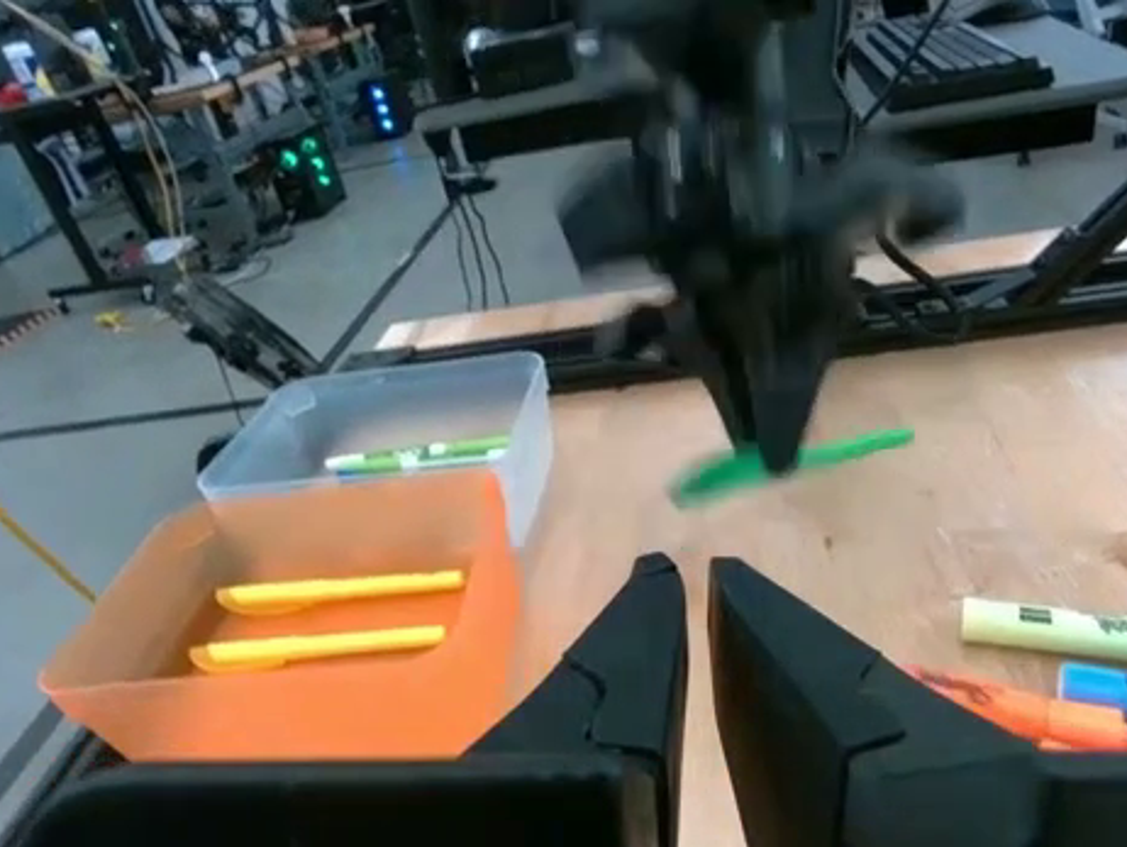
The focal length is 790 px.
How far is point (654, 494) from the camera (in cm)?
46.3
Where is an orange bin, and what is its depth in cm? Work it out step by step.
Pixel: (393, 706)
Edges: (59, 650), (518, 608)
Apparent span = sqrt((518 - 59)^2 + (650 - 608)^2) = 461 px
Real span: about 19.7 cm
Distance = focal length * real span / apparent span = 790 * 19.7 / 461 = 33.8 cm
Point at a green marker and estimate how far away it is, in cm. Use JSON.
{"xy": [1125, 638], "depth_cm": 30.3}
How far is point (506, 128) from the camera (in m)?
0.899
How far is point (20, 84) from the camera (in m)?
3.469
